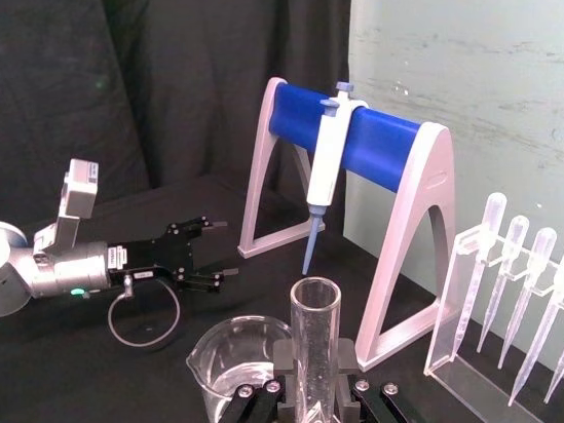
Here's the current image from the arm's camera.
Measured in 3D, the distance from the spot at x=204, y=322 to the spot at x=339, y=15 is 69.9 cm.
In this photo, of the spot at x=166, y=305 and the spot at x=459, y=201, the more distant one is the spot at x=459, y=201.
The spot at x=339, y=15 lies at roughly 87.7 cm from the camera.
Measured in 3D, the distance from the spot at x=539, y=405 to the spot at x=4, y=143 is 90.2 cm.
Along the camera's viewing axis, the spot at x=4, y=143 is 73.1 cm out.
Comparing the spot at x=204, y=322 with the spot at x=539, y=405, the nearer to the camera is the spot at x=539, y=405.
Seen from the camera, the spot at x=387, y=250 lies at a depth of 41.3 cm.
